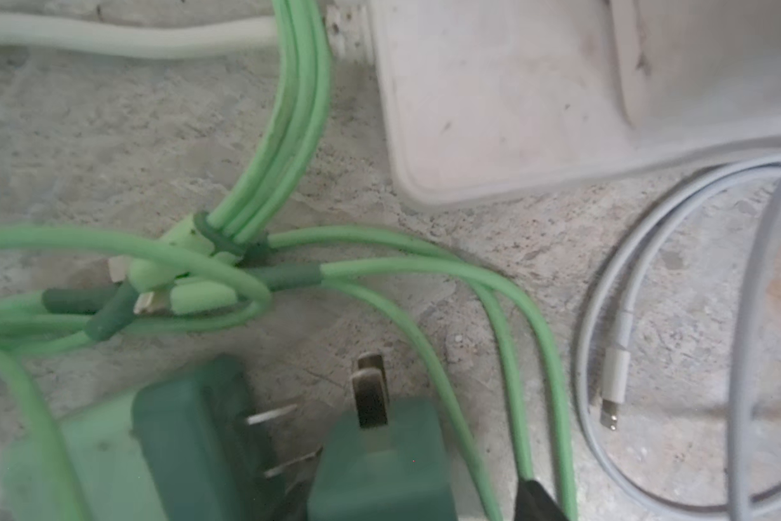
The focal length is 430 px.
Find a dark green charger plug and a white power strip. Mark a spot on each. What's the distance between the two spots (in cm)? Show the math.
Dark green charger plug: pixel (384, 518), depth ≈ 7.3 cm
White power strip: pixel (488, 51), depth ≈ 8.2 cm
Offset in the image plane ≈ 8.1 cm
Depth offset = 8.2 - 7.3 = 0.9 cm
Straight-line distance = √(offset in the image plane² + depth offset²) = √(8.1² + 0.9²) = 8.1 cm
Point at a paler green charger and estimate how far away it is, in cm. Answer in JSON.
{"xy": [138, 473], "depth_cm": 8.6}
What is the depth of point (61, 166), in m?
0.109
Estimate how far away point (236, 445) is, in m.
0.096
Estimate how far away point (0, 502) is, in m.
0.112
